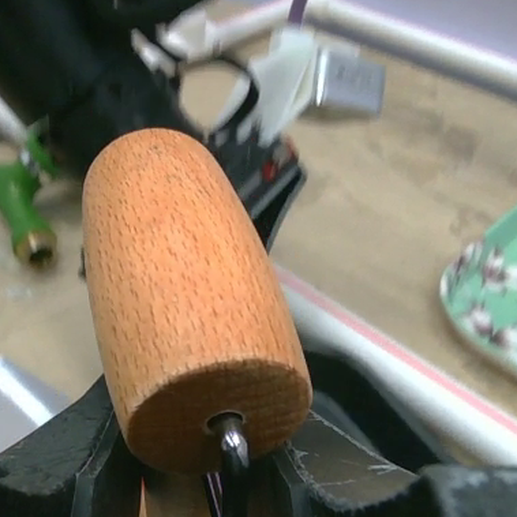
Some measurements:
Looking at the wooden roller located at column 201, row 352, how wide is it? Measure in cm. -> 2.9 centimetres
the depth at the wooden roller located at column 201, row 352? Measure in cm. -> 7.8 centimetres
